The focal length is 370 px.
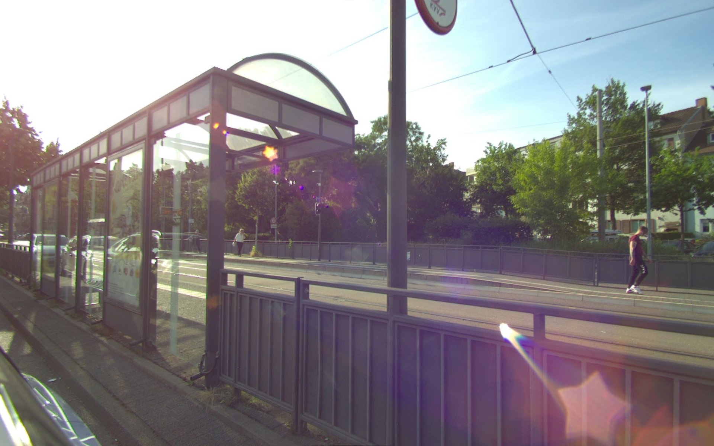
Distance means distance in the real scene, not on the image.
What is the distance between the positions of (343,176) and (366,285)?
59.7 feet

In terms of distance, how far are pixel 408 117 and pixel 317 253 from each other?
57.6 ft

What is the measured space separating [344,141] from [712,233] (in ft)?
160

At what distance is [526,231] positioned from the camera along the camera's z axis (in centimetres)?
2457

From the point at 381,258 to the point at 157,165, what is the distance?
13.2m

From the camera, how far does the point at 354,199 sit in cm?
3109

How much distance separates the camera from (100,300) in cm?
675

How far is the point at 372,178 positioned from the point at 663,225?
113 ft

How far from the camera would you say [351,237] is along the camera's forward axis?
32788 millimetres

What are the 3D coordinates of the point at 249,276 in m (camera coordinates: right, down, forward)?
(-4.05, 2.10, 14.69)

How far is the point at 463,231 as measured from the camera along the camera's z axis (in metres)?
27.1

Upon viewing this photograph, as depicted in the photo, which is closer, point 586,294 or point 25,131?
point 586,294

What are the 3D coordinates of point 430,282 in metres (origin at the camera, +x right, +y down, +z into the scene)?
(2.50, 1.86, 11.71)

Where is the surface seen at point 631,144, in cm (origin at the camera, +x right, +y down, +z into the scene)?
(2712, -731, 3596)

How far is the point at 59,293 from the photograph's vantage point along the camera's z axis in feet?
21.8

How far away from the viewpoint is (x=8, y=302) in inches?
282

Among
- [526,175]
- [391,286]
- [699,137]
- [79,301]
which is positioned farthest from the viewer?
[699,137]

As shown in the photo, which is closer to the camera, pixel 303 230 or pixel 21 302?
pixel 21 302

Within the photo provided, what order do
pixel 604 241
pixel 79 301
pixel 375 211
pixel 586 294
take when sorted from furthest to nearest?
1. pixel 375 211
2. pixel 604 241
3. pixel 586 294
4. pixel 79 301

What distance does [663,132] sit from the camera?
133ft

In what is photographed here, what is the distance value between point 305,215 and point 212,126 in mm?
29171

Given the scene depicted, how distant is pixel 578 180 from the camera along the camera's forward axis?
22.9 meters

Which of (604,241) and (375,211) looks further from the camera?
(375,211)
